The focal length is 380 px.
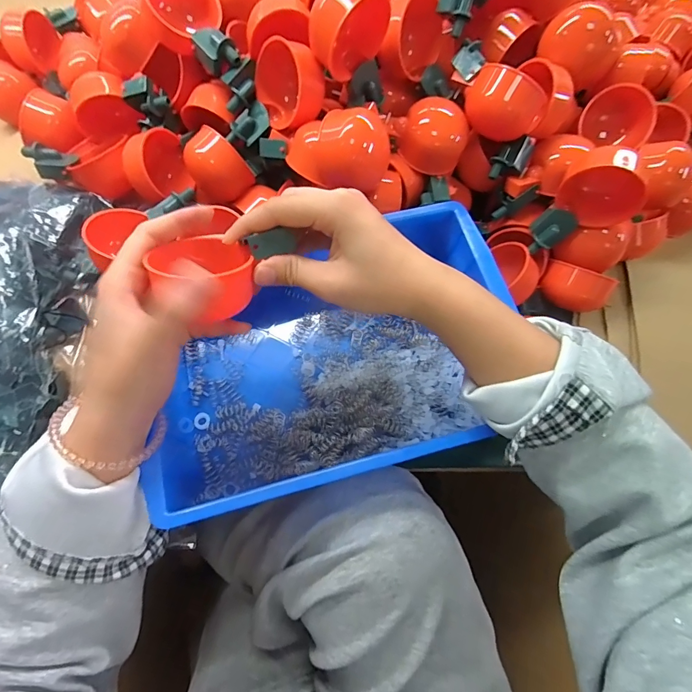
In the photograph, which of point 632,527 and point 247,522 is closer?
point 632,527

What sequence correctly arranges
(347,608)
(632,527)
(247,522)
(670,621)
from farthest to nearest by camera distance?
(247,522) > (347,608) > (632,527) > (670,621)

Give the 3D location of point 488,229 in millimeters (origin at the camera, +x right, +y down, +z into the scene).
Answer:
(152, -124, 406)

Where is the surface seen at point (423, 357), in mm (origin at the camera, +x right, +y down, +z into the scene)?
(74, 11, 367)

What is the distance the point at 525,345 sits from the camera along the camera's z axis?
22.7 cm

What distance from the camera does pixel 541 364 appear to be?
8.92 inches

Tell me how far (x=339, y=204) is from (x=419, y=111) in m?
0.194

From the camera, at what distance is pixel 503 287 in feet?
1.046

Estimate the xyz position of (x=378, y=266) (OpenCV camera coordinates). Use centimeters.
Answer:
(1.9, -4.7, 22.5)

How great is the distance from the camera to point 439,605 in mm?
279

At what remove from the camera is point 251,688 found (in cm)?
39.2

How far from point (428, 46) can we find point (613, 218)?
9.16 inches

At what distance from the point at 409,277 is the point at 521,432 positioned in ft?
0.361

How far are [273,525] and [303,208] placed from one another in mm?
272

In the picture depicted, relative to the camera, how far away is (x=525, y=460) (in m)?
0.256

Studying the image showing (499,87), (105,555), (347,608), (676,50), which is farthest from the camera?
(676,50)

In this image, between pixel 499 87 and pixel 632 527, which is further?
pixel 499 87

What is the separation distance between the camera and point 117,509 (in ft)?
0.770

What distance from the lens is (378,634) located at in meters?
0.274

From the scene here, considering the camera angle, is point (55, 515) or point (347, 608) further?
point (347, 608)

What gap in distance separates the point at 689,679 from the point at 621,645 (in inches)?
1.07

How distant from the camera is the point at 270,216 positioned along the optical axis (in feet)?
0.751

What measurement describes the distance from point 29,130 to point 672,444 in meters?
0.576
